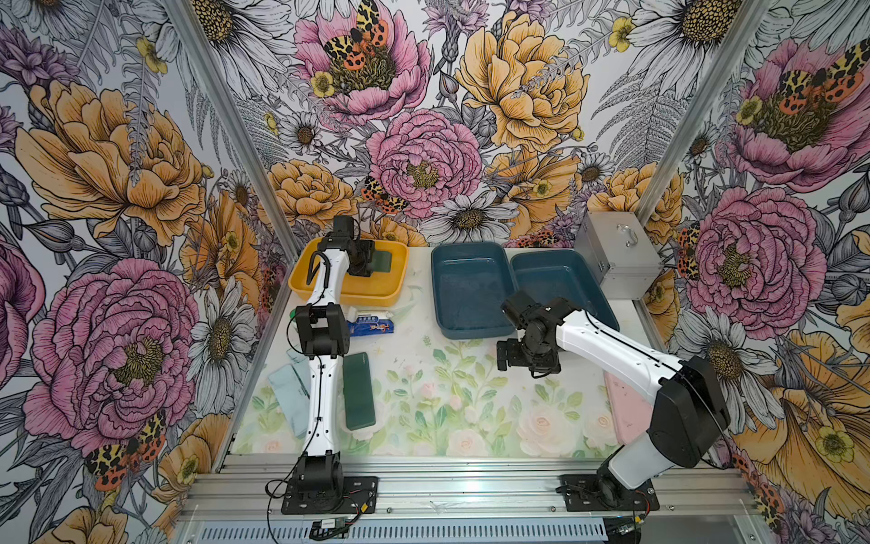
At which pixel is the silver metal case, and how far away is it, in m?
(614, 245), 1.047 m
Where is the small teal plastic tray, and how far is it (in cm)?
(456, 266), 117.6 cm
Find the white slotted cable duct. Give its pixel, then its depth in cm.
(360, 532), 71.8 cm
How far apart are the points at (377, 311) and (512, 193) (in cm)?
56.2
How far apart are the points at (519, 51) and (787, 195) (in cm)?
63.3
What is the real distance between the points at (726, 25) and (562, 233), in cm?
64.9
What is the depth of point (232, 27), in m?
0.763
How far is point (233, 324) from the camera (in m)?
0.919
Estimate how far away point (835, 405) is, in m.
0.597
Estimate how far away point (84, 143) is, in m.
0.539
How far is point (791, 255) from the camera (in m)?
0.667
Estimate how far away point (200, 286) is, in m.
0.797
